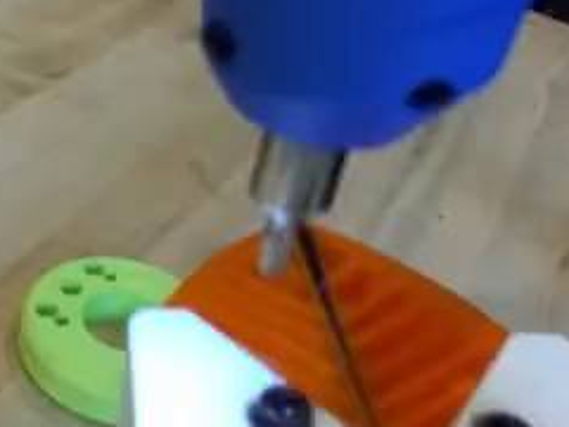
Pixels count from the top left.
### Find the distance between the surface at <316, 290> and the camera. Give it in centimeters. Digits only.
12.9

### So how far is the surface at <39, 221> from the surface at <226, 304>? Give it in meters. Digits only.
0.328

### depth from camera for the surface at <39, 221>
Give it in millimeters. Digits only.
425

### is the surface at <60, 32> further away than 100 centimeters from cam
no

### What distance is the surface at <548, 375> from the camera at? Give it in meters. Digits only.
0.109

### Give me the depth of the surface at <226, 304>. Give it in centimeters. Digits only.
11.8

